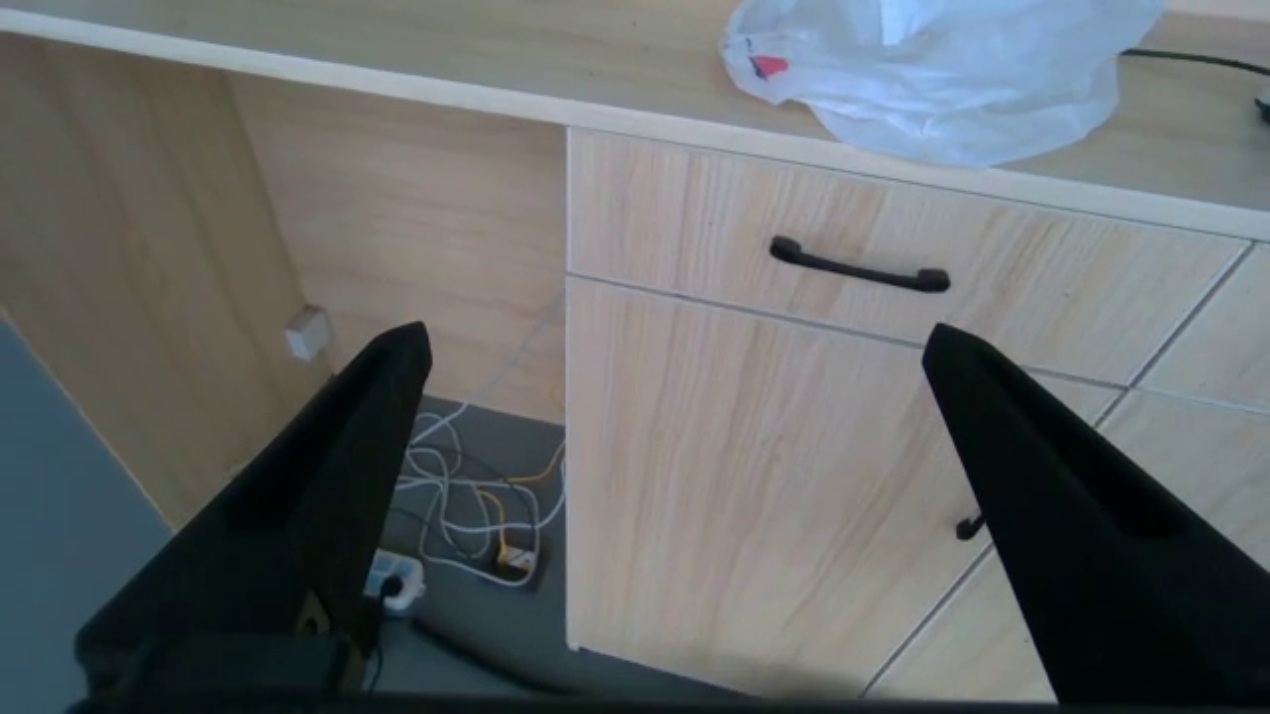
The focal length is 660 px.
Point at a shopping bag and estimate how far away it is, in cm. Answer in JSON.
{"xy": [953, 80], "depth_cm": 36.2}
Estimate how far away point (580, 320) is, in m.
0.558
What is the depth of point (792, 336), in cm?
52.1
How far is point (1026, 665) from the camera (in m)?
0.767
